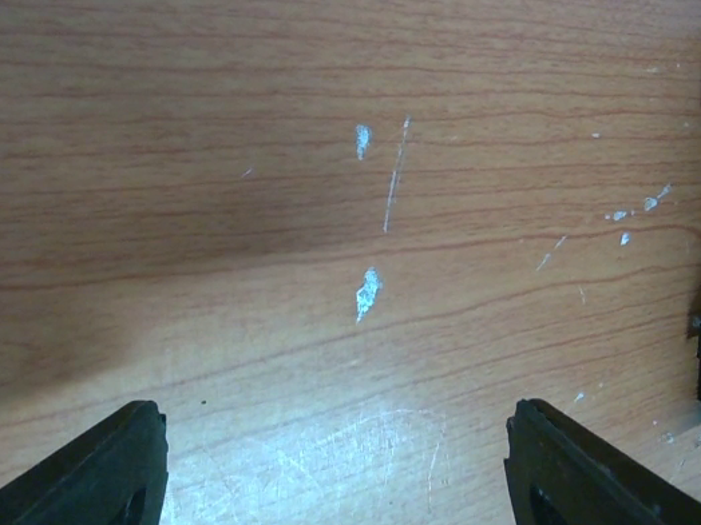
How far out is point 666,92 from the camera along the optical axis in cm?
17.9

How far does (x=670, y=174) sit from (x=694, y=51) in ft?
0.141

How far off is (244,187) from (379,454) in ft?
0.269

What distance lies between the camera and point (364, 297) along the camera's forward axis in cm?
13.5

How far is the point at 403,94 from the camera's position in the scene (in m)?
0.130

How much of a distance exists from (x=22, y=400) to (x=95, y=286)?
26mm

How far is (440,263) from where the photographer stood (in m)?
0.145

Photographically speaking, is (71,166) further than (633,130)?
No

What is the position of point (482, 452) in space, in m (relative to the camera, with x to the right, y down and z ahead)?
(0.040, 0.058, 0.164)

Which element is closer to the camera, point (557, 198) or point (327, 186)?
point (327, 186)

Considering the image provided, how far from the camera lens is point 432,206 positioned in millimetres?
140

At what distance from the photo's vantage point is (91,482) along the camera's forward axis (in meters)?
0.069

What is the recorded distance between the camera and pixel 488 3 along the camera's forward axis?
0.138 m

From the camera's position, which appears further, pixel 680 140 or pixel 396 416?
pixel 680 140

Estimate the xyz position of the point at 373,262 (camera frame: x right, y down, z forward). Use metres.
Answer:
(0.006, 0.000, 0.134)

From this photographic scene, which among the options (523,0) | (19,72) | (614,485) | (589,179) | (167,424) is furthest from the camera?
(589,179)

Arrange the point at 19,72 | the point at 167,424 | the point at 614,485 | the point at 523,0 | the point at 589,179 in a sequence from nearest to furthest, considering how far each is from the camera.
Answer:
the point at 614,485 < the point at 19,72 < the point at 167,424 < the point at 523,0 < the point at 589,179

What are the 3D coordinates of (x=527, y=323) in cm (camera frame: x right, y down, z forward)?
(5.5, 1.9, 16.5)

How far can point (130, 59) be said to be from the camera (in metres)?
0.100

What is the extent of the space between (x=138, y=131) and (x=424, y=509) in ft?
0.427

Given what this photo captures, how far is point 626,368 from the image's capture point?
192 millimetres

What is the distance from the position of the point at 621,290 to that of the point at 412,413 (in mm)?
90
